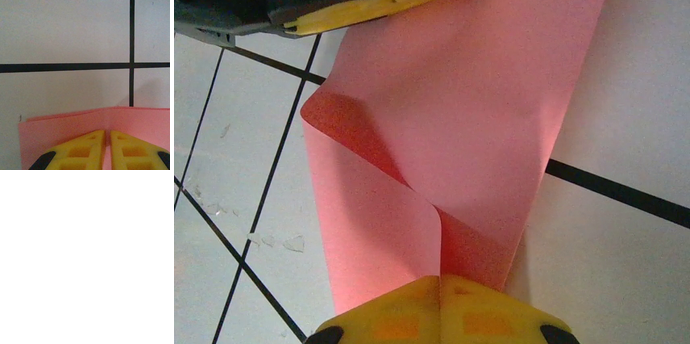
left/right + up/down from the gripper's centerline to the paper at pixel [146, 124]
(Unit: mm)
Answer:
right 30; up 1
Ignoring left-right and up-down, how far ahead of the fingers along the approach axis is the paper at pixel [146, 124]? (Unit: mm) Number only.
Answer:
12
